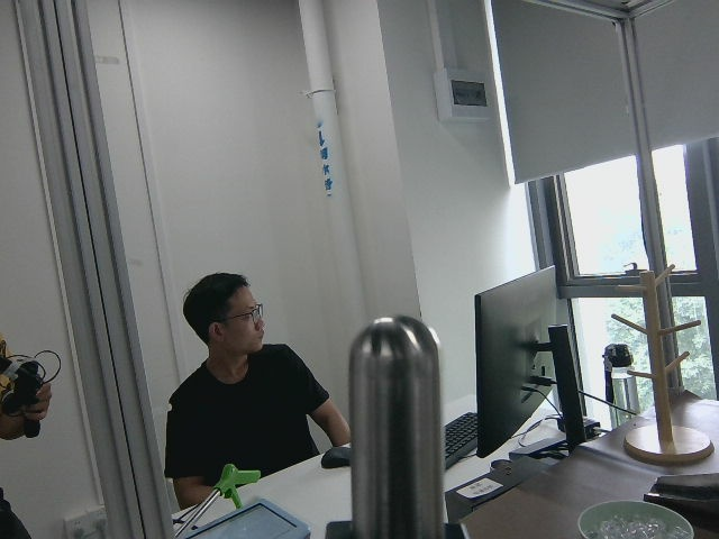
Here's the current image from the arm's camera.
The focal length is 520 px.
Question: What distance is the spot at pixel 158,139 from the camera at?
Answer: It's 100.9 inches away.

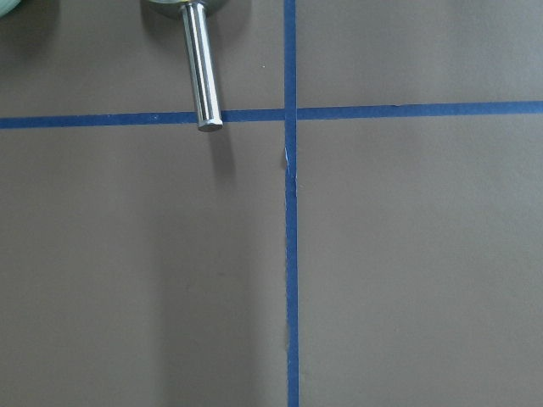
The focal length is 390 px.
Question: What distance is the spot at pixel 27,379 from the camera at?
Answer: It's 14.3 inches away.

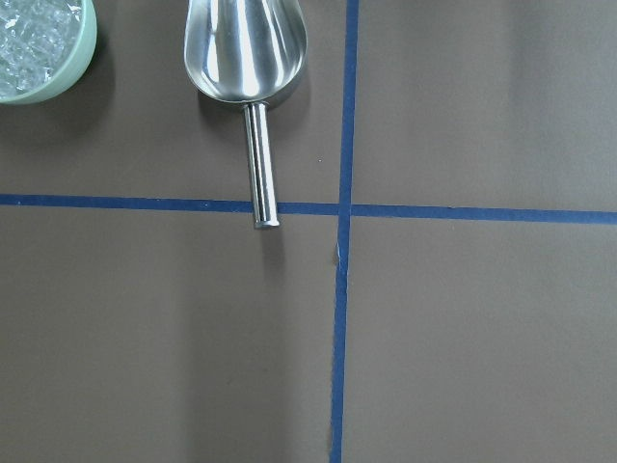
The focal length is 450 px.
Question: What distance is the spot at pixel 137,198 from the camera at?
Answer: It's 15.2 inches away.

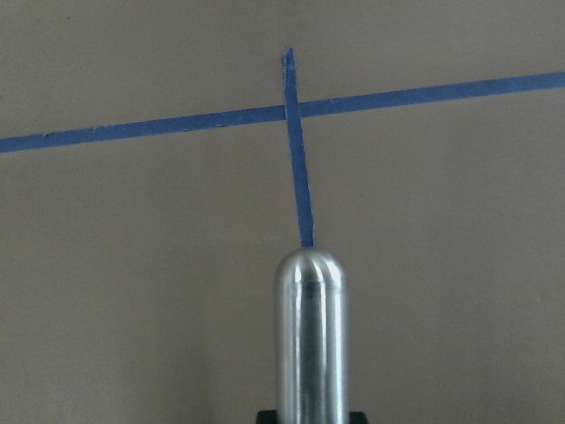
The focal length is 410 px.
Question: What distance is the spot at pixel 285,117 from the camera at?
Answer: It's 10.6 inches away.

